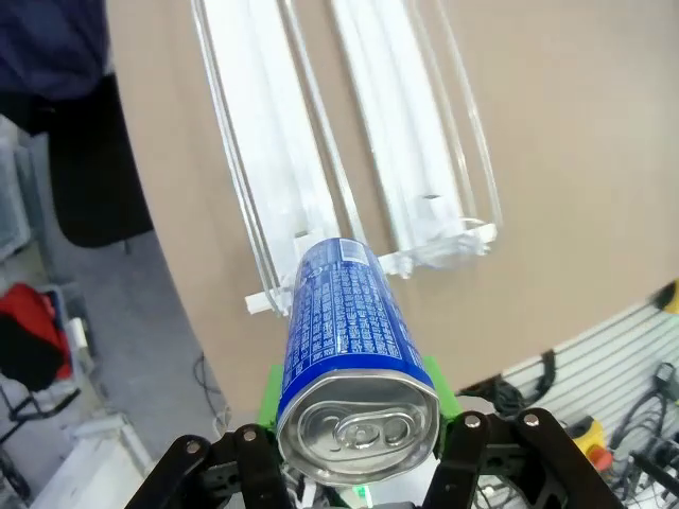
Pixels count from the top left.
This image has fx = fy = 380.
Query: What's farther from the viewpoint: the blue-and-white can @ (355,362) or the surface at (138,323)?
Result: surface at (138,323)
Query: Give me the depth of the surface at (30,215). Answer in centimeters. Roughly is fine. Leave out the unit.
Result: 112
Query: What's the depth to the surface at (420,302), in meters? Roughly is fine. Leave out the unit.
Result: 0.37
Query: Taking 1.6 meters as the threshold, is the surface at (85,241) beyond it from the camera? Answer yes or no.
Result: No
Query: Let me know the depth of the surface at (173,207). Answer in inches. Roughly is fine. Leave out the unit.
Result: 13
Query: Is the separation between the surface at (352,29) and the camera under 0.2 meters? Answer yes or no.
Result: No
